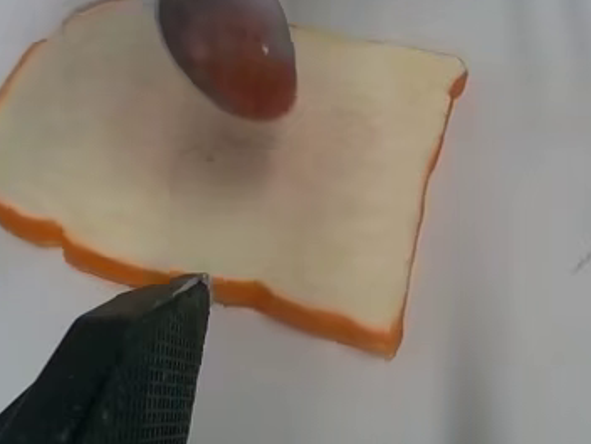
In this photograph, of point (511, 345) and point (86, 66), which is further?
point (86, 66)

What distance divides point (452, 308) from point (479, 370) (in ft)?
0.06

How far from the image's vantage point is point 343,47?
0.22m

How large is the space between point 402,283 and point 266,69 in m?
0.07

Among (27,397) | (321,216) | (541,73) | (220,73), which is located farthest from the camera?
(541,73)

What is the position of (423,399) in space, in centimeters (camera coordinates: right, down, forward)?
(3.4, 4.7, 17.1)

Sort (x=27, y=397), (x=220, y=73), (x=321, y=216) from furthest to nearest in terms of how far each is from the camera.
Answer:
(x=321, y=216) → (x=220, y=73) → (x=27, y=397)

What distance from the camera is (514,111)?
223 millimetres

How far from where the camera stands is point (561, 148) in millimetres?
215

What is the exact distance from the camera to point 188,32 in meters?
0.16

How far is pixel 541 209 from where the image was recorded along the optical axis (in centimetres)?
20.2

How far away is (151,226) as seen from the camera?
0.622 feet

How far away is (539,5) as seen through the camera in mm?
252

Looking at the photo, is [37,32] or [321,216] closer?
[321,216]

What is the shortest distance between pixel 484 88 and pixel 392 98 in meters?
0.04

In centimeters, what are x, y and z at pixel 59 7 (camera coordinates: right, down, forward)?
(-8.3, -7.6, 24.8)

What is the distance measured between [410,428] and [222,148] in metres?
0.10

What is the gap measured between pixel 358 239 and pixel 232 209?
0.04m

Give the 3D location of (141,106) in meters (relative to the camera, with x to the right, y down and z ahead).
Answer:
(-0.046, -0.035, 0.208)

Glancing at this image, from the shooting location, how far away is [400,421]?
0.17 m

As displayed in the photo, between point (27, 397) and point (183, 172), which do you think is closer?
point (27, 397)

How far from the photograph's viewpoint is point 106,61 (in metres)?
0.22

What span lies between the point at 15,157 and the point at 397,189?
0.361 ft
